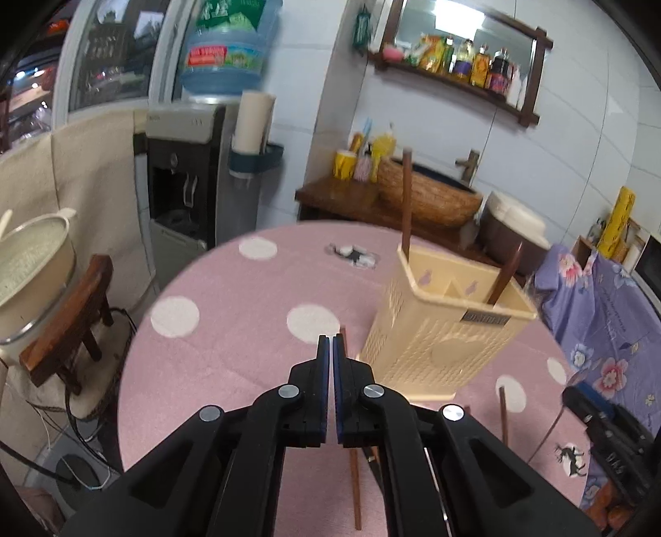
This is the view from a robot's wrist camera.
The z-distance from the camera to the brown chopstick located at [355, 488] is 6.7 in.
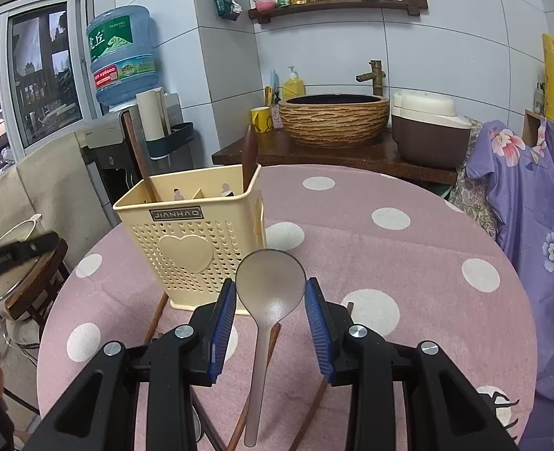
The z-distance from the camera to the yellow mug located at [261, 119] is 38.4 in.
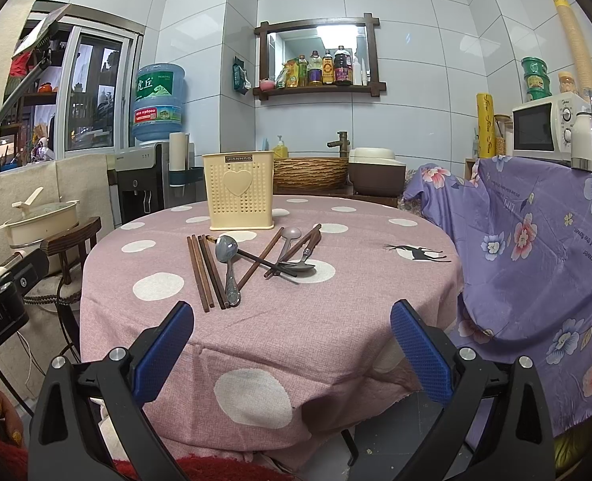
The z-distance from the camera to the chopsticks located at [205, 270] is 12.1 in.
